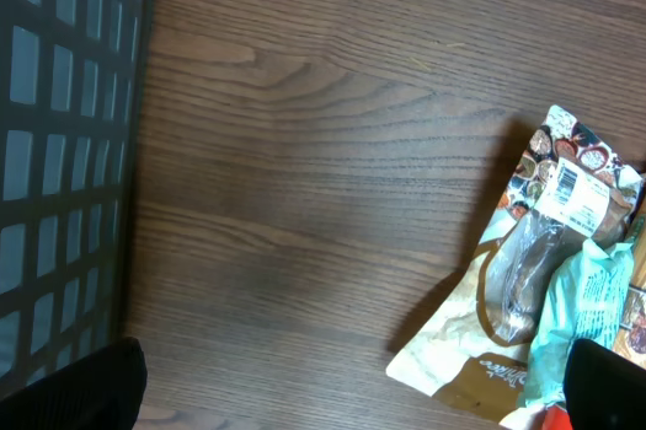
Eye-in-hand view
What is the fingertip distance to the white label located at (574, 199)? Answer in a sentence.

The white label located at (574, 199) lies roughly 23.5 cm from the fingertips.

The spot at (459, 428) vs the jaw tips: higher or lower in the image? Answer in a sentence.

The spot at (459, 428) is lower in the image.

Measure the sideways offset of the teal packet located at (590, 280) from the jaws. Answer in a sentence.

The arm's lateral step to align the jaws with the teal packet located at (590, 280) is 15.9 cm to the right.

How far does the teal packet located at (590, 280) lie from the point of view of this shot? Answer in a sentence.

From the lens, the teal packet located at (590, 280) is about 26.2 cm away.

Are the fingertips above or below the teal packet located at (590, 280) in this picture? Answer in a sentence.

In the picture, the fingertips are below the teal packet located at (590, 280).

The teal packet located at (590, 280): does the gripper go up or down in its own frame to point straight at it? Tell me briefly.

Go down.

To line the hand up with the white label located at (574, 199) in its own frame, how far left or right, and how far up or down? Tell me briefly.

Go 15.1 cm to the right and 3.4 cm down.

